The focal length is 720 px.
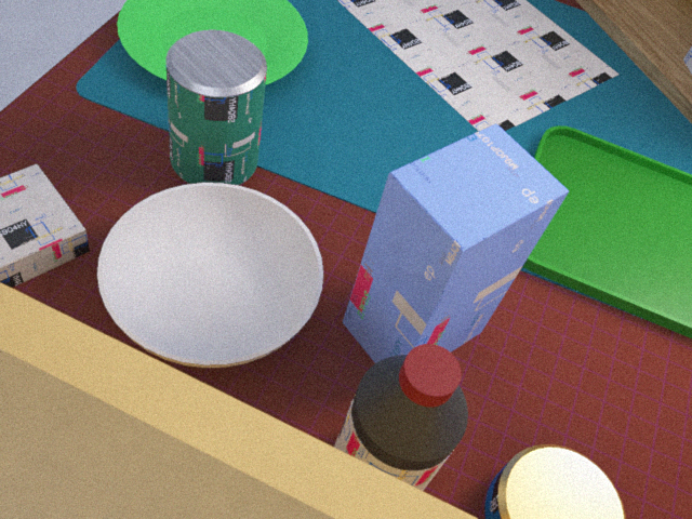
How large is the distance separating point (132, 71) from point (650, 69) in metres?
0.549

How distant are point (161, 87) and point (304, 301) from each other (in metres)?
0.273

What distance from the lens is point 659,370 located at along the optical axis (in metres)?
0.573

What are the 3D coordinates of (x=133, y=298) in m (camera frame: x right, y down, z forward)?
(-0.152, 0.028, 0.515)

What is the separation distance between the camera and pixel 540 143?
0.689 m

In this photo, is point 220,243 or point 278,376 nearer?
point 278,376

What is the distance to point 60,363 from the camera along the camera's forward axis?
0.231 meters

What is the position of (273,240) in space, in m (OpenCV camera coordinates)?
(-0.057, -0.015, 0.560)

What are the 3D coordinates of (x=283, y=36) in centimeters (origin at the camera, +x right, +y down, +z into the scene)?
(-6.2, -22.2, 72.0)

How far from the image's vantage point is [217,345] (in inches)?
20.30

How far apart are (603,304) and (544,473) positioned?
0.190 m

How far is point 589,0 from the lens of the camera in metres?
0.849

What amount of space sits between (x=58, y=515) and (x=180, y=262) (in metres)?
0.215

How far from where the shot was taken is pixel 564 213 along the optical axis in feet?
2.134

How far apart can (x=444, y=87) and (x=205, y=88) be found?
30.0 cm

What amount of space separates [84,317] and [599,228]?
1.440 ft

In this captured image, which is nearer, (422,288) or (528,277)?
(422,288)

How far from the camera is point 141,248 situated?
0.536 m

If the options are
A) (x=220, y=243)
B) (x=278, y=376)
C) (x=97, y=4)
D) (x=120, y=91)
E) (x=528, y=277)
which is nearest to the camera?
(x=278, y=376)

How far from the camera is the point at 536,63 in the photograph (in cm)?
78.1

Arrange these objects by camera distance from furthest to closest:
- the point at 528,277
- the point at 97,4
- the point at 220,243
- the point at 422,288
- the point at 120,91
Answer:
1. the point at 97,4
2. the point at 120,91
3. the point at 528,277
4. the point at 220,243
5. the point at 422,288

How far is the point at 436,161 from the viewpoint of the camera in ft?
1.400
